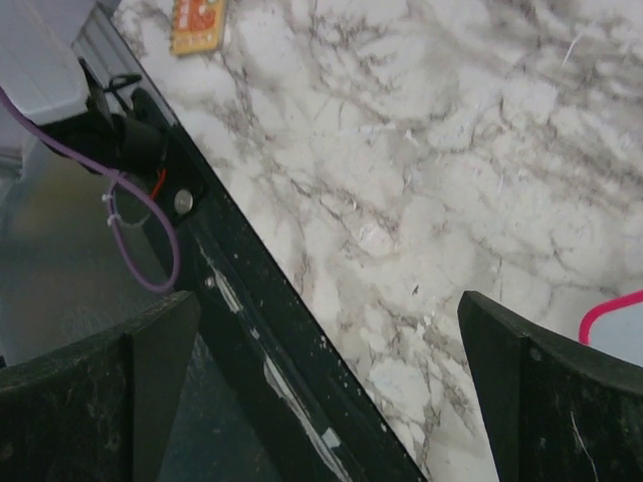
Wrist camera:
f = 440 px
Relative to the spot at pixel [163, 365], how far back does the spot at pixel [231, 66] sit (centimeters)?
37.4

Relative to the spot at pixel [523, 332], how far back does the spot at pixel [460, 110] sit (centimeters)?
24.8

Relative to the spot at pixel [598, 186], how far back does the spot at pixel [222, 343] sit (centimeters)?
17.5

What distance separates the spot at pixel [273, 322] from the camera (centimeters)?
43.4

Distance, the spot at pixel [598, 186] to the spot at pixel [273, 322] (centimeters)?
30.3

